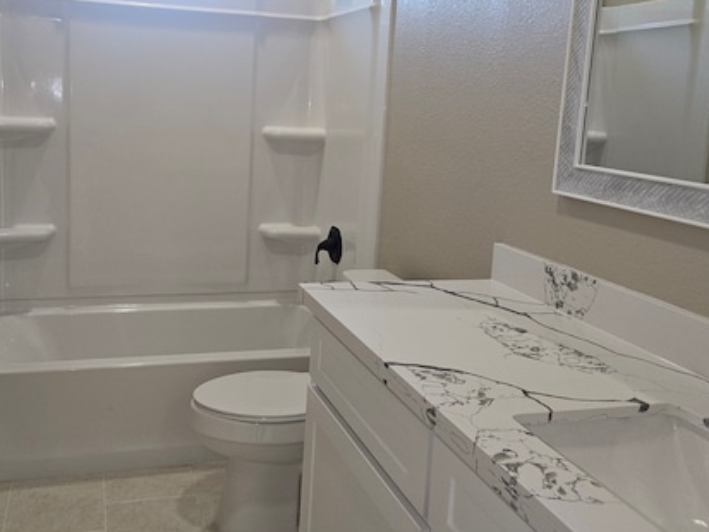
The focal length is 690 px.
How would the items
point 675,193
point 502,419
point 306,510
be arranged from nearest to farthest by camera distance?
point 502,419 < point 675,193 < point 306,510

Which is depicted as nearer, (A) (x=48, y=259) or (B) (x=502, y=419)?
(B) (x=502, y=419)

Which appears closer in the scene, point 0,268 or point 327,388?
point 327,388

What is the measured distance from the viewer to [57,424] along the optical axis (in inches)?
97.6

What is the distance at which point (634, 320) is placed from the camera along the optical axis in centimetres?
150

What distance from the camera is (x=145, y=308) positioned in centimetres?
311

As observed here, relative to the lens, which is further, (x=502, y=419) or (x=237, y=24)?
(x=237, y=24)

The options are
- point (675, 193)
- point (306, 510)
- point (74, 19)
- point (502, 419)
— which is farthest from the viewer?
point (74, 19)

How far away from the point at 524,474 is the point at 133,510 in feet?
5.88

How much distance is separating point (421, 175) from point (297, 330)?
1.24 meters

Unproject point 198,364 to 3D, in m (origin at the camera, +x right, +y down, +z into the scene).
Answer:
(-0.60, 0.38, 2.63)

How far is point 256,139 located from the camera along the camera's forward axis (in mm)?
3228

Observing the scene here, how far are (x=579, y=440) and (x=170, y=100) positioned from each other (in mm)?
2449

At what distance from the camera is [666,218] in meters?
1.41

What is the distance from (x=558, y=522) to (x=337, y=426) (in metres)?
0.74

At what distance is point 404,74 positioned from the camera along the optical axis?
7.95 ft

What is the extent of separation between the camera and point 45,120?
9.16ft

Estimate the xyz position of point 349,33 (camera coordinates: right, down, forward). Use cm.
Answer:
(-2, -99, 290)

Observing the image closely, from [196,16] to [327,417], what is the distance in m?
2.13

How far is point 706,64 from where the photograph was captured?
1327 millimetres

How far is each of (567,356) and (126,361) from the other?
1.72 meters

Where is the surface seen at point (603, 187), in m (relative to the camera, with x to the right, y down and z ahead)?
(0.53, -0.17, 1.56)

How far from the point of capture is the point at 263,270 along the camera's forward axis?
337 cm
